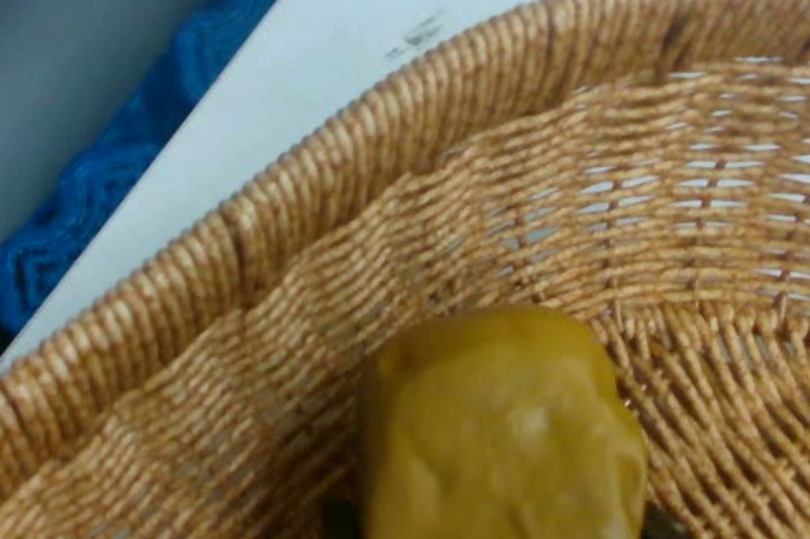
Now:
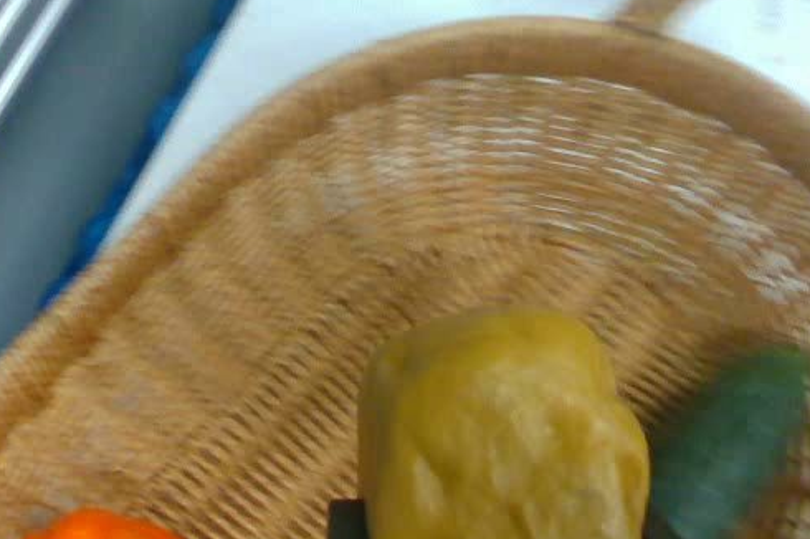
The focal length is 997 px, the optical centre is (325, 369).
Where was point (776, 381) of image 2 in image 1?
out of view
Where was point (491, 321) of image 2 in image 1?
moved
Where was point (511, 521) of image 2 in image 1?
moved
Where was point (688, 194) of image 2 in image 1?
out of view
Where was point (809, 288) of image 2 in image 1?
out of view
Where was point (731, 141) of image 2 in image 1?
out of view
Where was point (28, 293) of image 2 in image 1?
out of view
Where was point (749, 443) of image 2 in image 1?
out of view
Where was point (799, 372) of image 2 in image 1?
out of view
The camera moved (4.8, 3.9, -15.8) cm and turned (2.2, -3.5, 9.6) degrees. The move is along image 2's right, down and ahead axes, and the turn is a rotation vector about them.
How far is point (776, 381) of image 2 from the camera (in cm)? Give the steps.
Match in image 1: out of view, so can't triangulate
Depth ≈ 33.0 cm
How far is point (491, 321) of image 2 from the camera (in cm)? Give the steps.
Match in image 1: it moved, so can't triangulate
Depth ≈ 16.8 cm
